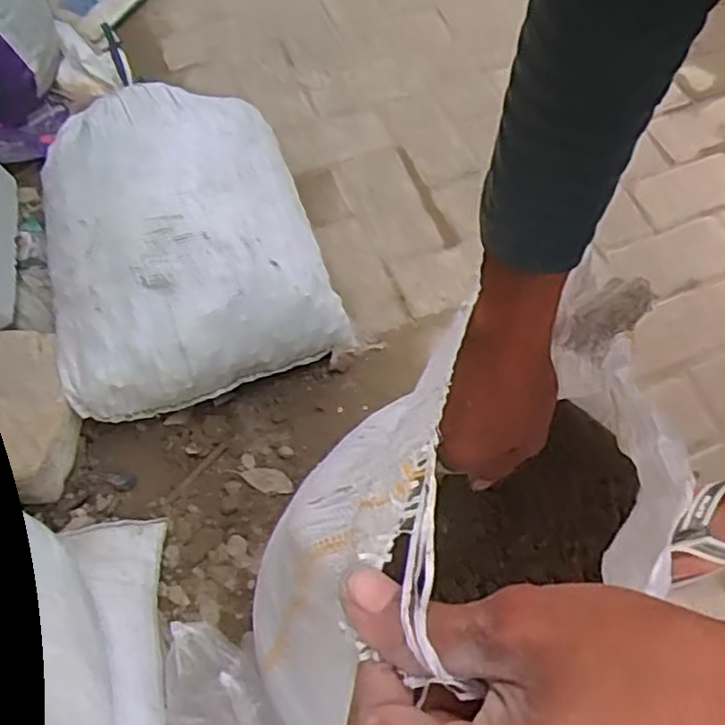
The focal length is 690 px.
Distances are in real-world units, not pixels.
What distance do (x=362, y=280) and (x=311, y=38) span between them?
0.49 m

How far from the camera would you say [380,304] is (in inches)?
38.85

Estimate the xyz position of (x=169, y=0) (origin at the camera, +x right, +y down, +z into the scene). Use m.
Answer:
(-0.354, -0.664, 1.269)

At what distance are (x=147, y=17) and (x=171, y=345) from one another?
2.531ft

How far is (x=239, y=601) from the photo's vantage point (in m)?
0.80

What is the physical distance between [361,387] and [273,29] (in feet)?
2.31

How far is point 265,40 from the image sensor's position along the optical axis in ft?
3.96

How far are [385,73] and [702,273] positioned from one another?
2.026ft

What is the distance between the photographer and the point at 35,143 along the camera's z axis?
1082mm

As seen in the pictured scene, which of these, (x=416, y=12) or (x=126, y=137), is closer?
(x=126, y=137)

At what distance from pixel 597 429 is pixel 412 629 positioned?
0.39 meters

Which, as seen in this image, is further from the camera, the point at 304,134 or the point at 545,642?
the point at 304,134

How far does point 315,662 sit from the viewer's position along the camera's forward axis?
449 mm

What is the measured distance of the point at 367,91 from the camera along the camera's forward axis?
1179mm

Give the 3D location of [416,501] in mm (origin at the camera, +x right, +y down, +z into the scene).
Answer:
(21, 55, 272)

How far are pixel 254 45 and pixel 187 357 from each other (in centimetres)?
65.8

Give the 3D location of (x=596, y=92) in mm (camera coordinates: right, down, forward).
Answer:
(111, -127, 327)

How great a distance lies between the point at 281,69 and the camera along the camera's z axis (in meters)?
1.17

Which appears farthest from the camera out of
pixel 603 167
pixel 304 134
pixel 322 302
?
pixel 304 134

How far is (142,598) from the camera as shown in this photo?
0.72 m

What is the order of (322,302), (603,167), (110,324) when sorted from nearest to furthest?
(603,167), (110,324), (322,302)

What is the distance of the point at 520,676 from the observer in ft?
0.65

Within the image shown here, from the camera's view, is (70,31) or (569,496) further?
(70,31)
